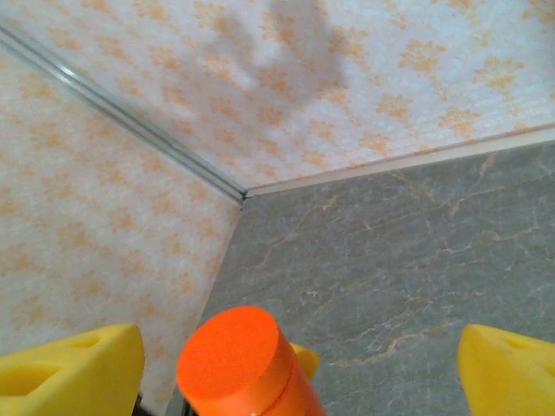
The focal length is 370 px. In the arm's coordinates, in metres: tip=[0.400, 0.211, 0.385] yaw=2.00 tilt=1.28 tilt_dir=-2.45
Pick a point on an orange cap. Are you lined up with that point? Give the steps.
Orange cap: at (235, 366)
Going straight down, the gripper lands: below the picture
Offset right in the picture ≈ -0.068 m
Offset up in the picture ≈ 0.017 m
Picture right, in the arm's axes = (cos(yaw), sin(yaw)) = (cos(2.00), sin(2.00)) = (-0.416, 0.909)
Picture up, in the arm's axes = (-sin(yaw), cos(yaw)) = (-0.909, -0.416)
Move = offset right × picture right + offset up × picture up = -0.068 × (-0.416, 0.909) + 0.017 × (-0.909, -0.416) = (0.013, -0.069) m
Goal = tip + move = (0.400, 0.211) + (0.013, -0.069) = (0.413, 0.142) m
Distance to move = √(0.013² + (-0.069)²) = 0.070 m
Lined up (within 0.02 m)? 0.070 ≥ 0.02, so no
